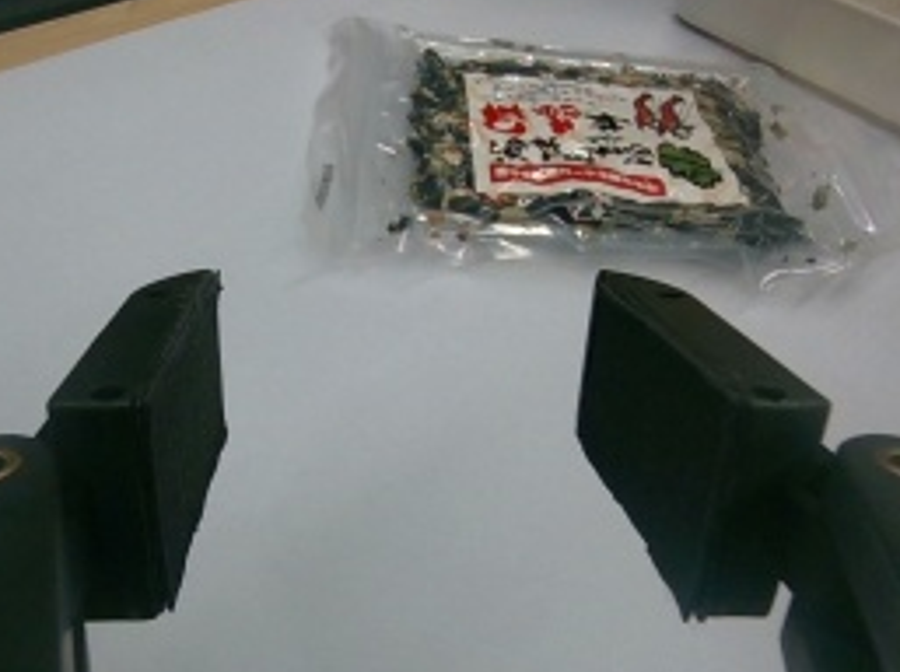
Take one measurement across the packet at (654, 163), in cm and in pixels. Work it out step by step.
Actual size ~ 25.3 cm
Edges: (315, 131), (852, 183)
Size in the image = sqrt((852 - 315)**2 + (183 - 131)**2) = 540 px
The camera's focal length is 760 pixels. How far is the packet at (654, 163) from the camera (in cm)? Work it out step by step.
Depth = focal length * actual size / size in the image = 760 * 25.3 / 540 = 35.6 cm
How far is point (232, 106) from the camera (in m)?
0.384
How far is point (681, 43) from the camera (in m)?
0.458
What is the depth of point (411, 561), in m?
0.230
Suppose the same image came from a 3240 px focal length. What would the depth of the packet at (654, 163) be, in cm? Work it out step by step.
Depth = focal length * actual size / size in the image = 3240 * 25.3 / 540 = 151.8 cm
